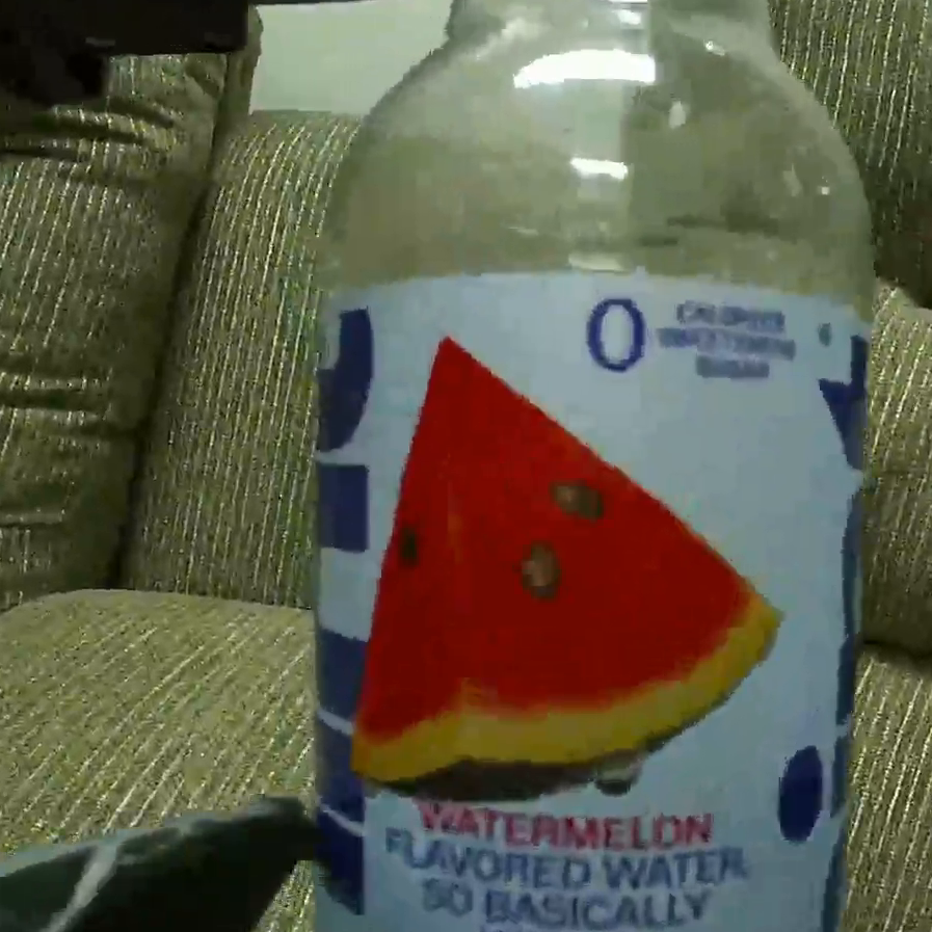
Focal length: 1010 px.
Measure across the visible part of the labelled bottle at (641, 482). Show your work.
Actual size ≈ 5.3 cm
Edge pixels: (318, 470), (860, 491)
Size in pixels = √((860 − 318)² + (491 − 470)²) = 542 px
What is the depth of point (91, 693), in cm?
42.7
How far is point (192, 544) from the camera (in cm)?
66.9
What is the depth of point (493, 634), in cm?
8.8
